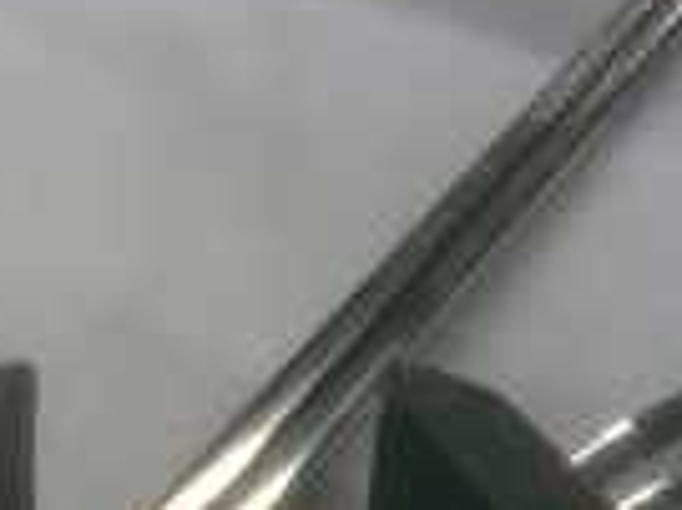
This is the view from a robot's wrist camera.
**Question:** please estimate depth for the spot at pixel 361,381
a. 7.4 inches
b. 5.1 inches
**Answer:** b

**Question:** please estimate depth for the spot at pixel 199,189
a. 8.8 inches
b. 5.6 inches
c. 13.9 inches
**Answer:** b

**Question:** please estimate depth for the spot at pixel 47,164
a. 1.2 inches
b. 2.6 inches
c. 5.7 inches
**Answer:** c

